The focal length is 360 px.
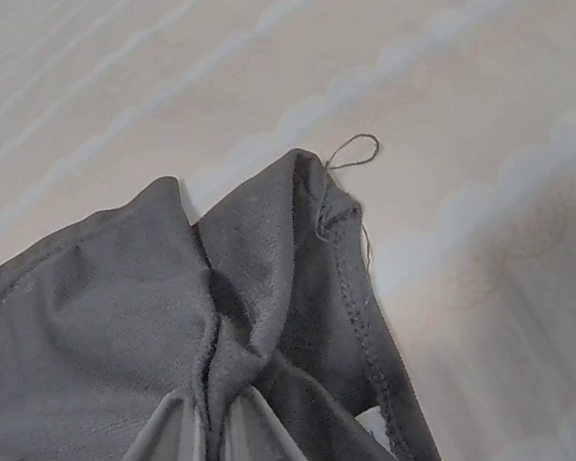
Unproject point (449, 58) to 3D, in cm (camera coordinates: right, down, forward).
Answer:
(7.5, -7.5, 15.0)

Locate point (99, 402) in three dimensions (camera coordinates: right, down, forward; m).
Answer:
(-0.070, 0.069, 0.120)

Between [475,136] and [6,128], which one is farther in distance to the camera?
[6,128]

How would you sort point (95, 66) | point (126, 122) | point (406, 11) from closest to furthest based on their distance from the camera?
1. point (406, 11)
2. point (126, 122)
3. point (95, 66)

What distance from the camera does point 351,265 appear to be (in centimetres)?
12.3

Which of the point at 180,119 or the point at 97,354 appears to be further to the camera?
the point at 180,119

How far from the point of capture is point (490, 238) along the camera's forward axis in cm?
12.0

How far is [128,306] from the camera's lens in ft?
0.430

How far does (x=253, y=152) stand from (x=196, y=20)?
128 mm

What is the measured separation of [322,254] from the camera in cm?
12.5

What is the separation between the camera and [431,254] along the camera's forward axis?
0.124m

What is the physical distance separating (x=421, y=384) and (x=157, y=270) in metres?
0.103

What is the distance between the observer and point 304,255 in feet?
0.413

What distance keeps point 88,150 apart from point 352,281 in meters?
0.177

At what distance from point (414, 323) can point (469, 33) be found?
13.2 centimetres

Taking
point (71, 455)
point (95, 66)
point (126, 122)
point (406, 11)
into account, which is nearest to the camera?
point (71, 455)

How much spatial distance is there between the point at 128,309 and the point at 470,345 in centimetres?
12.2

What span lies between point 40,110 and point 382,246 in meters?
0.279

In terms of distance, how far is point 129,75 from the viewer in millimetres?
215

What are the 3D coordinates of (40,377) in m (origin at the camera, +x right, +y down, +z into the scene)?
(-0.106, 0.068, 0.129)

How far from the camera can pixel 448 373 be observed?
4.27 inches

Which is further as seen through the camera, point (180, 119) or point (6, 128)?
point (6, 128)

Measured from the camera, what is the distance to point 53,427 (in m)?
0.118
